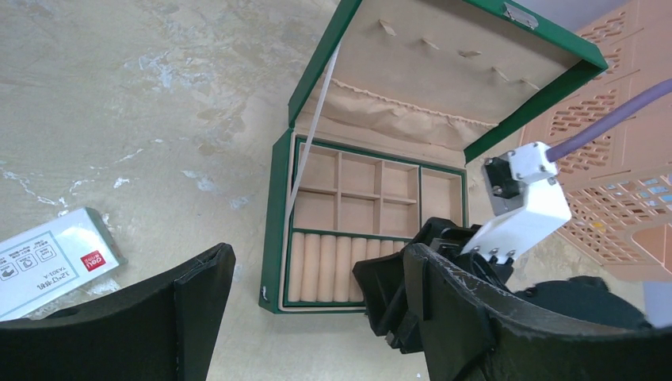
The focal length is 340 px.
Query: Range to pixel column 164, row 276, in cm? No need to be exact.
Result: 10
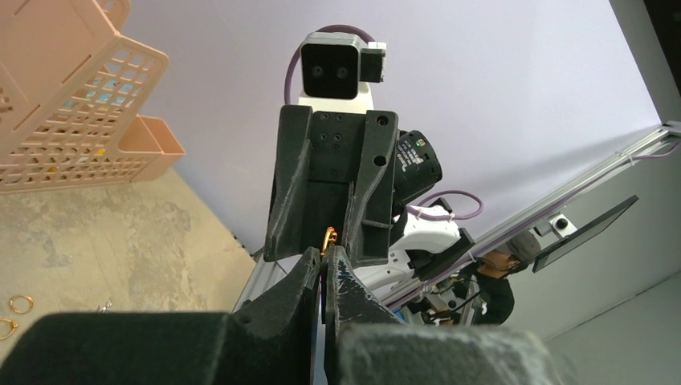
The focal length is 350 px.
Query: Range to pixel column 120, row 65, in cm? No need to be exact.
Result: 35
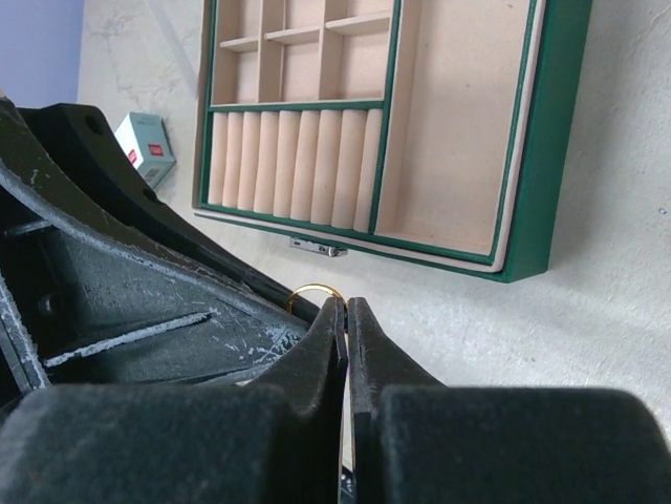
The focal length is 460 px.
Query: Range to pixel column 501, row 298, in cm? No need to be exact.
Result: 25
